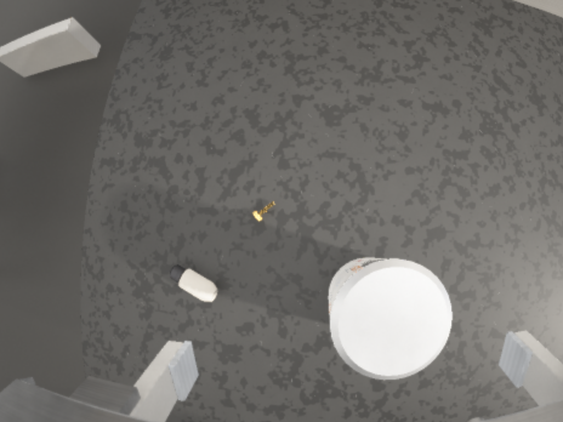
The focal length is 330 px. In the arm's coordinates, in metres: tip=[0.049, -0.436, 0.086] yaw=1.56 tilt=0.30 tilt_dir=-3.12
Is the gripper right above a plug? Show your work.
Plug: pixel (193, 283)
Going straight down, the gripper lands at: (344, 323)
Offset right in the picture ≈ -0.123 m
Offset up in the picture ≈ 0.011 m
Picture right, in the arm's axes = (cos(yaw), sin(yaw)) = (cos(1.56), sin(1.56)) = (0.011, 1.000)
Picture up, in the arm's axes = (-sin(yaw), cos(yaw)) = (-1.000, 0.011)
Move = offset right * picture right + offset up * picture up = -0.123 * (0.011, 1.000) + 0.011 * (-1.000, 0.011) = (-0.012, -0.123) m
Goal = tip + move = (0.049, -0.436) + (-0.012, -0.123) = (0.037, -0.559) m
Length of the move = sqrt((-0.012)^2 + (-0.123)^2) = 0.124 m
Lined up (within 0.02 m)? 0.124 >= 0.02, so no
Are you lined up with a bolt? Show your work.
Bolt: pixel (263, 210)
Going straight down, the gripper lands at: (344, 323)
Offset right in the picture ≈ -0.063 m
Offset up in the picture ≈ 0.074 m
Picture right, in the arm's axes = (cos(yaw), sin(yaw)) = (cos(1.56), sin(1.56)) = (0.011, 1.000)
Picture up, in the arm's axes = (-sin(yaw), cos(yaw)) = (-1.000, 0.011)
Move = offset right * picture right + offset up * picture up = -0.063 * (0.011, 1.000) + 0.074 * (-1.000, 0.011) = (-0.075, -0.062) m
Goal = tip + move = (0.049, -0.436) + (-0.075, -0.062) = (-0.026, -0.498) m
Length of the move = sqrt((-0.075)^2 + (-0.062)^2) = 0.097 m
Lined up (within 0.02 m)? 0.097 >= 0.02, so no
